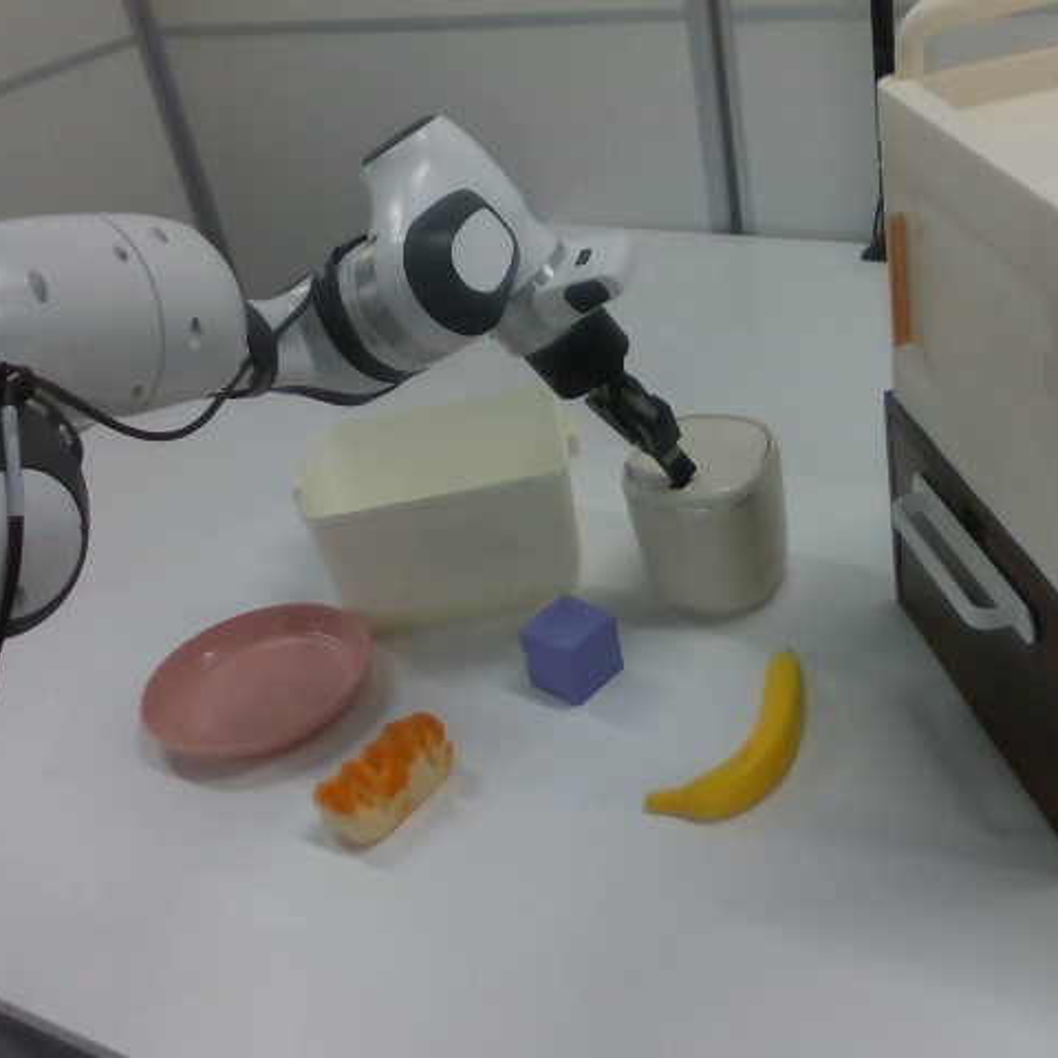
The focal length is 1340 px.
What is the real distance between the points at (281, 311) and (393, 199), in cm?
11.1
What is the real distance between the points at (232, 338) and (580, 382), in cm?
34.3
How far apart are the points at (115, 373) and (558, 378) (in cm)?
40.5
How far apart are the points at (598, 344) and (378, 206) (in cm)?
19.8
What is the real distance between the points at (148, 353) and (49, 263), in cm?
6.4
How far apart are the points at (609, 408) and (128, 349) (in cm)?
44.4
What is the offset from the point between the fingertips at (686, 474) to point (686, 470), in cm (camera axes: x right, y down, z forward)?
0.0, -0.3, -1.6
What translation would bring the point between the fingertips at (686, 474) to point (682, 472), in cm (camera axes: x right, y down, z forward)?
-0.4, -0.1, -1.8
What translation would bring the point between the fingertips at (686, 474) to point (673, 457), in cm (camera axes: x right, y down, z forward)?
-1.1, -1.4, -2.3
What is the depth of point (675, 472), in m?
1.123
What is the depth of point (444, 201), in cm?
92.2
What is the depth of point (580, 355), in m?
1.028
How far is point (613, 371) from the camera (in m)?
1.042
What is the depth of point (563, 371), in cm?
103.4
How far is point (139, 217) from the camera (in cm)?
72.0
